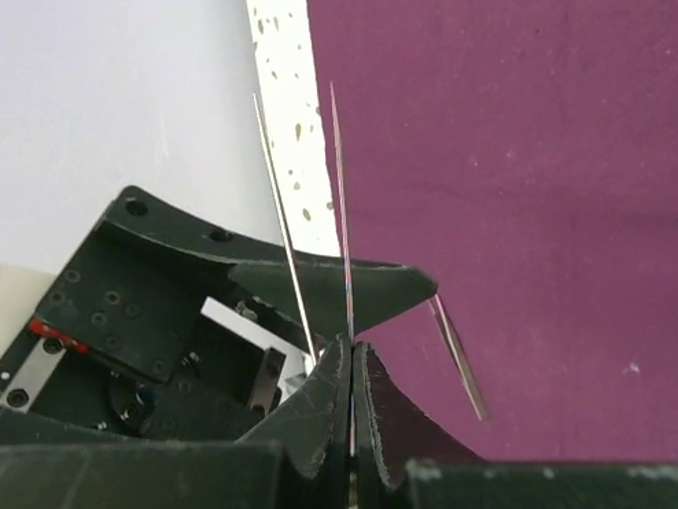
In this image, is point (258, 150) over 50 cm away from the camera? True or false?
true
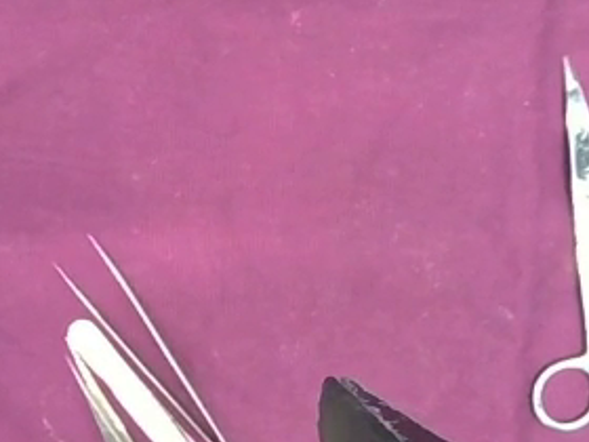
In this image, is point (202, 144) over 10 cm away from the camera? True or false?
true
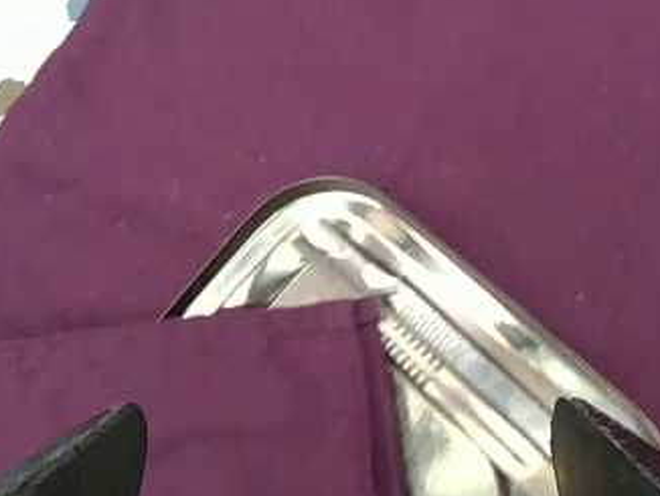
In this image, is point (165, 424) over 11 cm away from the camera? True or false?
true
